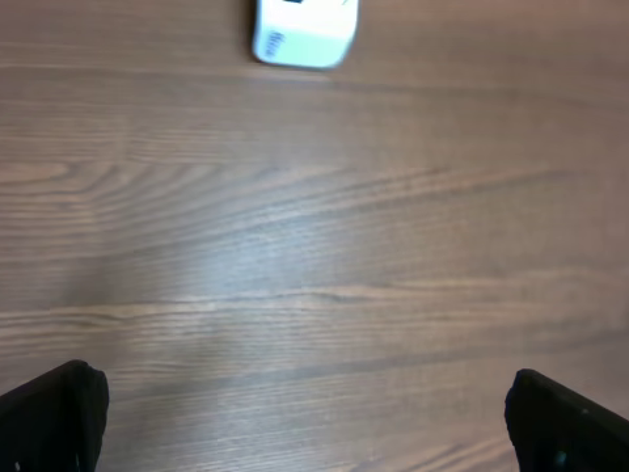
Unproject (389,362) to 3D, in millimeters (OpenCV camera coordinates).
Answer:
(73, 124, 417)

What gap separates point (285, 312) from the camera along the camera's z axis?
0.394 m

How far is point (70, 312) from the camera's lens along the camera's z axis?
34.4 centimetres

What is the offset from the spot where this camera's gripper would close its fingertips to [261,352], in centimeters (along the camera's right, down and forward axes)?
(-4.5, 7.1, 28.8)

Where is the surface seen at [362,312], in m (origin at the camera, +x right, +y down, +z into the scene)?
(0.046, 0.075, 0.416)

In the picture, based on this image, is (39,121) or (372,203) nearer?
(39,121)

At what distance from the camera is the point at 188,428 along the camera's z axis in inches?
14.03

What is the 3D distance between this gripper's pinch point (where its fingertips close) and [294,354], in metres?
0.306

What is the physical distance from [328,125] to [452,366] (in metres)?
0.277

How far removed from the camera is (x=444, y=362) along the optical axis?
43.4 centimetres

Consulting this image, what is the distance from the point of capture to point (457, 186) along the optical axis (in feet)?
1.540

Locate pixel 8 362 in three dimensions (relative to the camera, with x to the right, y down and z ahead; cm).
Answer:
(-24.1, 10.0, 32.6)

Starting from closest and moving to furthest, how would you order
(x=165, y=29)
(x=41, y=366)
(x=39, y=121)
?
(x=41, y=366), (x=39, y=121), (x=165, y=29)

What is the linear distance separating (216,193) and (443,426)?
0.318m

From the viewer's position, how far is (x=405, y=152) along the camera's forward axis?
0.457m

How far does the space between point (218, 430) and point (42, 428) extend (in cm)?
31.9

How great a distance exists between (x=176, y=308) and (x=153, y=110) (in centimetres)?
18.2

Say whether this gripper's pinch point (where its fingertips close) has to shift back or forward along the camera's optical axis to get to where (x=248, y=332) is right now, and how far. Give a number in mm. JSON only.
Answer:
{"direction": "forward", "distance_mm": 287}

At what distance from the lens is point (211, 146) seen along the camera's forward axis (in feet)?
1.306

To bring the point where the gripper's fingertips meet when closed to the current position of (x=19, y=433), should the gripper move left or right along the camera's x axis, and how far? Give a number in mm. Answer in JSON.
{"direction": "left", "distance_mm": 45}

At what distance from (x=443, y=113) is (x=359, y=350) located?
0.275 m

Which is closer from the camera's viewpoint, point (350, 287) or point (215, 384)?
point (215, 384)

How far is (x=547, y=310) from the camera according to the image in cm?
47.9

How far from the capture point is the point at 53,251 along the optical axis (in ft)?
1.137

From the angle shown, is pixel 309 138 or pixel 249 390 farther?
pixel 309 138

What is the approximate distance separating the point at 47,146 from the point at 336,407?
346 millimetres

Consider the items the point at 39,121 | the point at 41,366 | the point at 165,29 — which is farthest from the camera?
the point at 165,29
